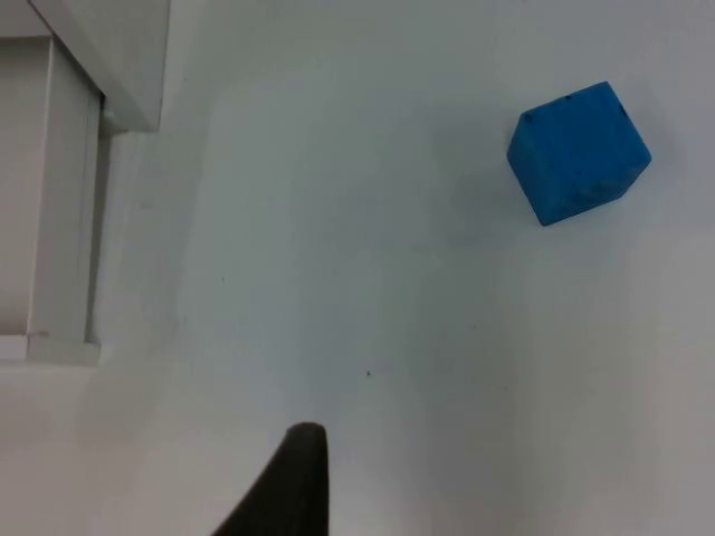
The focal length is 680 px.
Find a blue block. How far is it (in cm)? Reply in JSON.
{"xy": [579, 152], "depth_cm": 34.6}
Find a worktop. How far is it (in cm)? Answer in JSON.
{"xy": [390, 279], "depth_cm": 38.7}
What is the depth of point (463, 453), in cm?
35.6
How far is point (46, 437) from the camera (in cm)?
37.3
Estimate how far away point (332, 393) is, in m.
0.370
